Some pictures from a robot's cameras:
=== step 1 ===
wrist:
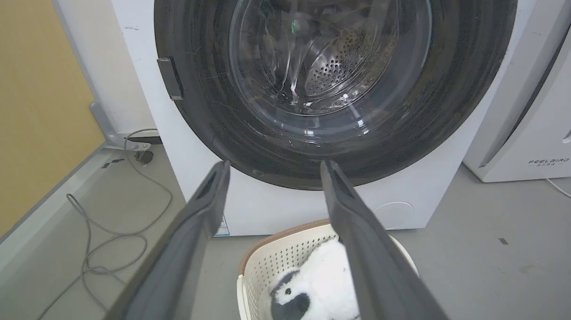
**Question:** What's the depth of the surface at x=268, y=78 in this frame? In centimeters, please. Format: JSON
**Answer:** {"answer_cm": 40.4}

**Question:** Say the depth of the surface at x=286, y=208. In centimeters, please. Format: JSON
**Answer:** {"answer_cm": 55.6}

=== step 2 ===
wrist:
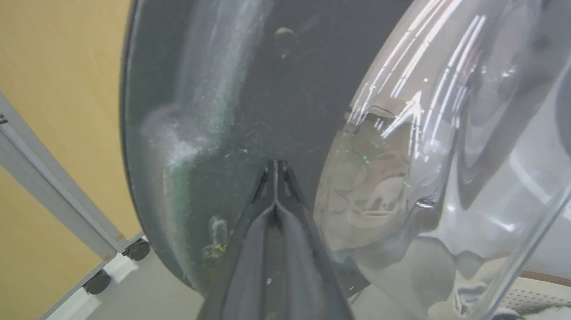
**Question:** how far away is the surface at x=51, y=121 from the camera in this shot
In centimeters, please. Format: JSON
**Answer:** {"answer_cm": 46.6}

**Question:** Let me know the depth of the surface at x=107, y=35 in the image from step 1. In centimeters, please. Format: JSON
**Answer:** {"answer_cm": 77.2}

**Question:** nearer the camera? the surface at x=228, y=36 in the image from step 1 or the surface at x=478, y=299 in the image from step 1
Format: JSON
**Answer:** {"answer": "surface at x=228, y=36 in the image from step 1"}

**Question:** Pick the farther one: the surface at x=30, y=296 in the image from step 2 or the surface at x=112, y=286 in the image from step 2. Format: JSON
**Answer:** {"answer": "surface at x=112, y=286 in the image from step 2"}

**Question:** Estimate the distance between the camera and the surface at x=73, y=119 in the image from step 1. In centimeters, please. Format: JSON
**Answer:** {"answer_cm": 80.0}

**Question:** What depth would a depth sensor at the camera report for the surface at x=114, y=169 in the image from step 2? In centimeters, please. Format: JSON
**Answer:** {"answer_cm": 60.6}

